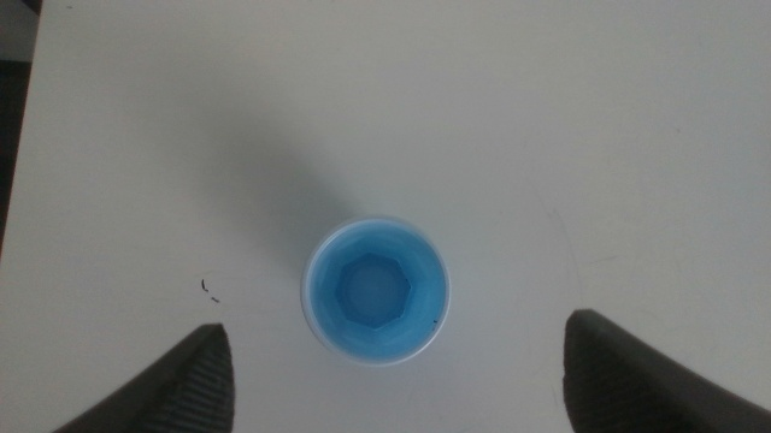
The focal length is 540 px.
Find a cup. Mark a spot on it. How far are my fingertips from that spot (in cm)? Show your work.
Where the fingertips would meet: pixel (403, 358), depth ≈ 11.9 cm
Cup: pixel (375, 290), depth ≈ 34.0 cm
Ahead = object depth - fingertip depth = 34.0 - 11.9 = 22.1 cm
Right of the fingertips ≈ -1.0 cm
Down from the fingertips ≈ 1.5 cm
Total distance = √(ahead² + right² + down²) = √(22.1² + (-1.0)² + 1.5²) = 22.2 cm
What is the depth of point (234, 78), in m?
0.357
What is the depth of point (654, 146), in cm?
36.4
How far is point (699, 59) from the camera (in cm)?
37.7
